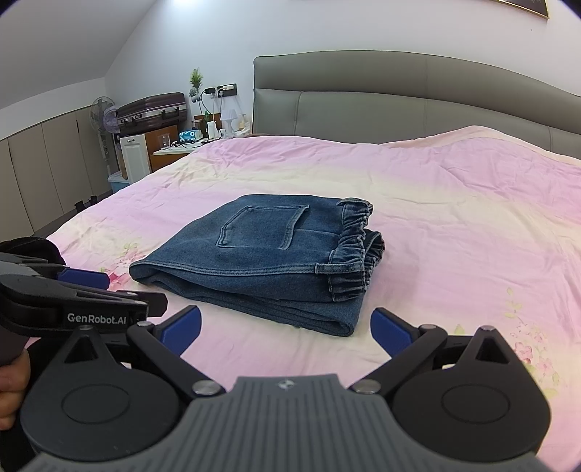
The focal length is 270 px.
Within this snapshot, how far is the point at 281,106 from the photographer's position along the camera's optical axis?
123.2cm

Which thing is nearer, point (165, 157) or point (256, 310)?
point (256, 310)

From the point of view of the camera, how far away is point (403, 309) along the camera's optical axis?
0.288 meters

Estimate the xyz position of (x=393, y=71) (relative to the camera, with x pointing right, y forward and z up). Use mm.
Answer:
(444, 933, 739)

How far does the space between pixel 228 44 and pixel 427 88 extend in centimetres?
119.7

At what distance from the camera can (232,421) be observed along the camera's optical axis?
0.044 m

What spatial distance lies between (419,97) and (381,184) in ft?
2.093

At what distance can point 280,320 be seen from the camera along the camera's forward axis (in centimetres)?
28.5

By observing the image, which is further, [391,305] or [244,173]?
[244,173]

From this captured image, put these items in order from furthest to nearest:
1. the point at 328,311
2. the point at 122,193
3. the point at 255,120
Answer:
the point at 255,120
the point at 122,193
the point at 328,311

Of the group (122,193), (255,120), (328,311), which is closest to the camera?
(328,311)

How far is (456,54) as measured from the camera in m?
0.833

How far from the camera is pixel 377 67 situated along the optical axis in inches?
37.69

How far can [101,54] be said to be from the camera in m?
1.402

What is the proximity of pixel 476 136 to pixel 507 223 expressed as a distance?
0.485 metres

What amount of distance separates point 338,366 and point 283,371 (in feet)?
0.171

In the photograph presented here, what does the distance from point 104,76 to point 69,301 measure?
2840 mm

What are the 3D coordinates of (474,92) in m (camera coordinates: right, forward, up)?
(0.772, 0.798, 0.628)

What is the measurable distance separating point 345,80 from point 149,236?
1070mm

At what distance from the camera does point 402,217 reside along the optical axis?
0.495 metres

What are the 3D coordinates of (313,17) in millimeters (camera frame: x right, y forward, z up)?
(119, 1041, 1180)

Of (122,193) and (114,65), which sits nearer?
(122,193)

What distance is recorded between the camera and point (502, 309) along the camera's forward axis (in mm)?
256
